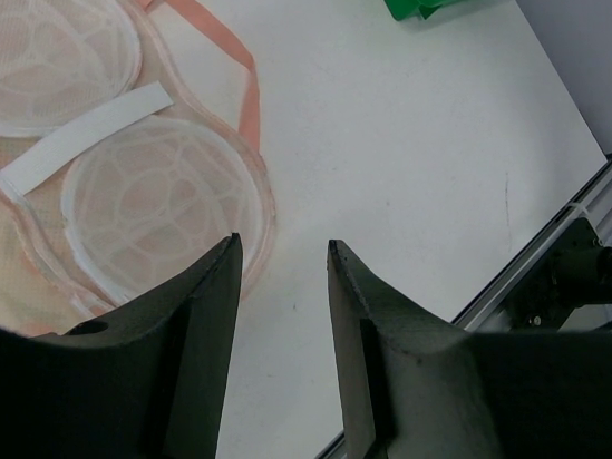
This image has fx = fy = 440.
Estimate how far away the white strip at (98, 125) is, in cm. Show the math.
Physical size ≈ 14.1 cm
Opposite edges: (0, 188), (162, 86)
Apparent size = sqrt((162 - 0)^2 + (188 - 86)^2) = 191 px
Distance from the camera = focal length * physical size / apparent size = 440 * 14.1 / 191 = 32.5 cm
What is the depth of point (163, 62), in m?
0.377
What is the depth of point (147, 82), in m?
0.367
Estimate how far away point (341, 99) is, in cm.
45.3
